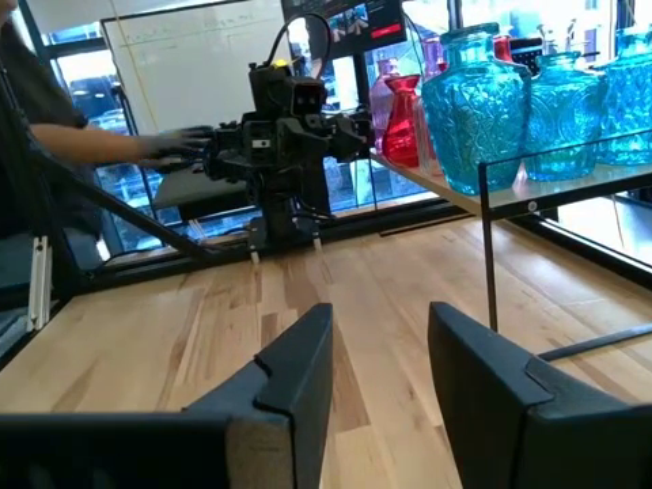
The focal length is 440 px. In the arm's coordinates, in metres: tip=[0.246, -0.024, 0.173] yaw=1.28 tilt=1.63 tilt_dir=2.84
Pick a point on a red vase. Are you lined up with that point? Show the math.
Red vase: at (401, 141)
Spot straight below the gripper: below the picture
Error right in the picture: about 0.062 m
Error up in the picture: about 0.439 m
Picture right, in the arm's axes = (cos(yaw), sin(yaw)) = (cos(1.28), sin(1.28)) = (0.287, 0.958)
Picture up, in the arm's axes = (-sin(yaw), cos(yaw)) = (-0.958, 0.287)
Move = error right * picture right + error up * picture up = 0.062 * (0.287, 0.958) + 0.439 * (-0.958, 0.287) = (-0.403, 0.185) m
Goal = tip + move = (0.246, -0.024) + (-0.403, 0.185) = (-0.157, 0.161) m
Distance to move = sqrt((-0.403)^2 + 0.185^2) = 0.443 m
Lined up (within 0.02 m)? 0.443 >= 0.02, so no
